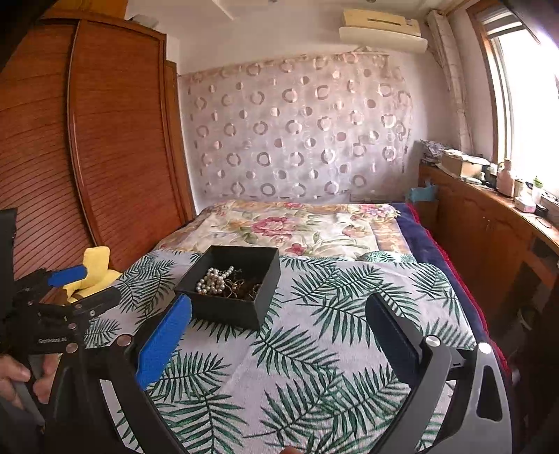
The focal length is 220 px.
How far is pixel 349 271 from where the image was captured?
36.7 cm

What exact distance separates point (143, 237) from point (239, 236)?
1.843 feet

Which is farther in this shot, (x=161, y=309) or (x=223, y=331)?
(x=161, y=309)

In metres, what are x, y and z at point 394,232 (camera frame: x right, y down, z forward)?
(0.629, -0.016, 1.040)

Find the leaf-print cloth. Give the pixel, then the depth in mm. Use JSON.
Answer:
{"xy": [314, 349], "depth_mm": 236}

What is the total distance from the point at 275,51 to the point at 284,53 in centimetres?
9.5

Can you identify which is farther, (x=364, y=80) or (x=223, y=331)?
(x=364, y=80)

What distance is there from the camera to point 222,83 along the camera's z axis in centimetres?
175.5

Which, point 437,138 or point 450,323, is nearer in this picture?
point 450,323

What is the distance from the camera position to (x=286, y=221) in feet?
4.288

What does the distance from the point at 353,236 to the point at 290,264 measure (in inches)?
29.44

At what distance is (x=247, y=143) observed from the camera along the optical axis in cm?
202.8

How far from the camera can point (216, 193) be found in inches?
91.88

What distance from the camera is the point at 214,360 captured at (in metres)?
0.229

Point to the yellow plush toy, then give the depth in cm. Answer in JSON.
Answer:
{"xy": [94, 271], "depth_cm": 51.3}

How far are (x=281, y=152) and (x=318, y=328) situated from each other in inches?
78.36

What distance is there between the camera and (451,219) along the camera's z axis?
1266 mm

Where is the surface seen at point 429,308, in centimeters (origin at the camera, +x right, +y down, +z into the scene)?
(22.8, 11.0, 25.3)

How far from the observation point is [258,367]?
0.719ft
